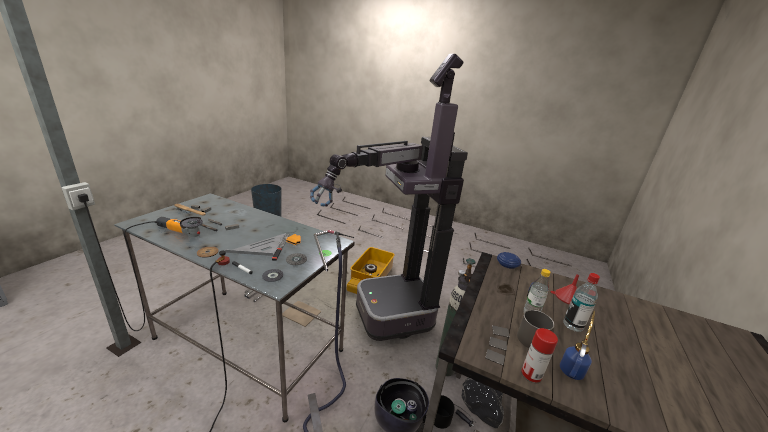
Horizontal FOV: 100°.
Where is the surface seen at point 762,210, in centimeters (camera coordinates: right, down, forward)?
(187.1, -2.7, 160.3)

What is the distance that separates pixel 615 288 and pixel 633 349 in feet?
8.139

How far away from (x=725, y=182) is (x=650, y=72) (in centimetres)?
162.4

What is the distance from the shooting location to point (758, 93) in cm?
189.7

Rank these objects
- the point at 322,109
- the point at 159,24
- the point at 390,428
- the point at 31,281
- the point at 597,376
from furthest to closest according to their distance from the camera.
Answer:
the point at 322,109, the point at 159,24, the point at 31,281, the point at 390,428, the point at 597,376

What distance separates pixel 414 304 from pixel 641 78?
304.0 centimetres

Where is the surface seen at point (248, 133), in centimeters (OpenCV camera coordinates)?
(-187.9, -114.4, 449.7)

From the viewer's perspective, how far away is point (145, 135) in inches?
131.07

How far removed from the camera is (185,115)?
3.645 meters

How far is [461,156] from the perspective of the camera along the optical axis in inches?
75.56

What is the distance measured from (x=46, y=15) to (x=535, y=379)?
3974mm

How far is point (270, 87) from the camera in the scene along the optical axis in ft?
15.208

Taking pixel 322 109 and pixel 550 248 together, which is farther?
pixel 322 109

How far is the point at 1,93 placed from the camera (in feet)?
7.824

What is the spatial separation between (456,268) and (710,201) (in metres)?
1.967

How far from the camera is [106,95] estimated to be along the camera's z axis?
2951 millimetres

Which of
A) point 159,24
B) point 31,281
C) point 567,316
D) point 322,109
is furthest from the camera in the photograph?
point 322,109

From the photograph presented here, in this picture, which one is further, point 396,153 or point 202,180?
point 202,180

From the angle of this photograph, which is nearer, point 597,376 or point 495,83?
point 597,376

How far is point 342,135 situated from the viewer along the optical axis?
4745mm

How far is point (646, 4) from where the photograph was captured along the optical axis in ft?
9.505

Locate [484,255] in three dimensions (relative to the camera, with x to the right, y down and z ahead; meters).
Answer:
(0.548, 0.215, 1.767)

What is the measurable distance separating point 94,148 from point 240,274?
8.532 feet
